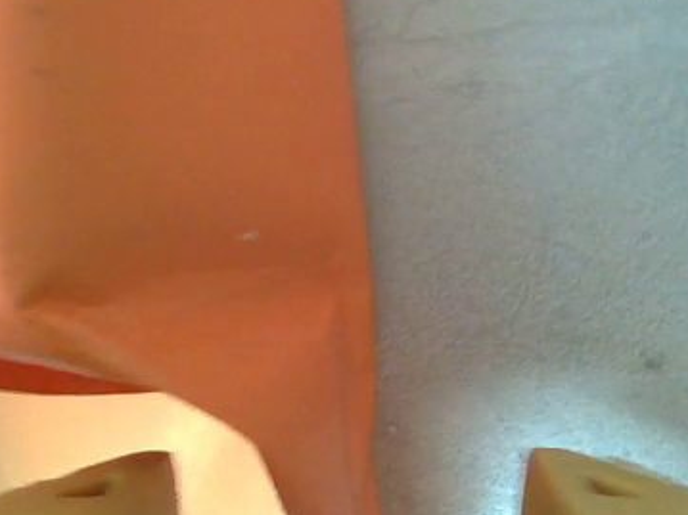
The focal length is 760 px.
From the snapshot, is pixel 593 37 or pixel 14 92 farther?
pixel 593 37

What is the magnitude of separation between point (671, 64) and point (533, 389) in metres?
0.050

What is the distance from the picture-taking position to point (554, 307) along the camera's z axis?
0.358 feet

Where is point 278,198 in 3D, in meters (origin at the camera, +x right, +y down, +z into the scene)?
(-0.008, -0.008, 0.096)

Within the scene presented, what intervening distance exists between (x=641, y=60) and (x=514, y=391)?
0.166 ft

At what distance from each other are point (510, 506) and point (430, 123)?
0.196 ft

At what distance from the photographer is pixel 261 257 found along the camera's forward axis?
3.73 inches

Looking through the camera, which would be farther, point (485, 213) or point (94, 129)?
point (485, 213)

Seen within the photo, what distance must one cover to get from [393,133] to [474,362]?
0.037m

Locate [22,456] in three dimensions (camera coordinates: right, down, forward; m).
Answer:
(-0.070, 0.043, 0.165)

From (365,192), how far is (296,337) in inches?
1.20

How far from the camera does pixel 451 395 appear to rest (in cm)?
11.9

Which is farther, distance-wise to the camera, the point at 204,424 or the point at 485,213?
the point at 204,424

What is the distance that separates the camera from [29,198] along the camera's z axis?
0.223ft

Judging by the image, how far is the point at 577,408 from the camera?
110mm

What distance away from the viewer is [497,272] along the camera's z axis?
112 millimetres

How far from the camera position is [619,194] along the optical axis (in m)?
0.102

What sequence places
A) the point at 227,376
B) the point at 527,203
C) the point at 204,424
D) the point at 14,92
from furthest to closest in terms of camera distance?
the point at 204,424 → the point at 527,203 → the point at 227,376 → the point at 14,92

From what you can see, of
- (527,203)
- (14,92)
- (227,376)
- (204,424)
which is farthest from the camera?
(204,424)

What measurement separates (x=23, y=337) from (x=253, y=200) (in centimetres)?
3.2

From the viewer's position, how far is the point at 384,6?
0.370 feet

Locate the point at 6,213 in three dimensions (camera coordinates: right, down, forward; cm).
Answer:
(-3.0, -0.4, 6.7)

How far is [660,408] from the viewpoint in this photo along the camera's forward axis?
10.5 cm
